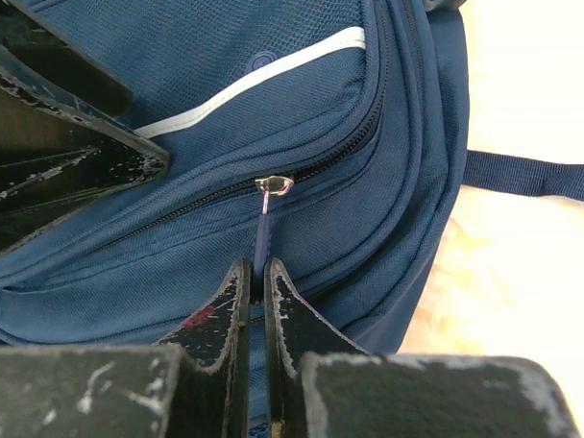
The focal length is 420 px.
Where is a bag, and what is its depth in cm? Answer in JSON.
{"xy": [295, 73], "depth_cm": 16.0}
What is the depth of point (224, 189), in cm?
15.3
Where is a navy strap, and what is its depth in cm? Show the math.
Location: (498, 173)
Opposite edges: (570, 197), (575, 165)
Span in pixels = sqrt((575 - 570)^2 + (197 - 165)^2) = 32 px
Physical span ≈ 2.0 cm
Distance = focal length * physical span / span in pixels = 420 * 2.0 / 32 = 26.2 cm
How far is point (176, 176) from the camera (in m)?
0.173
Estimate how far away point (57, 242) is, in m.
0.182
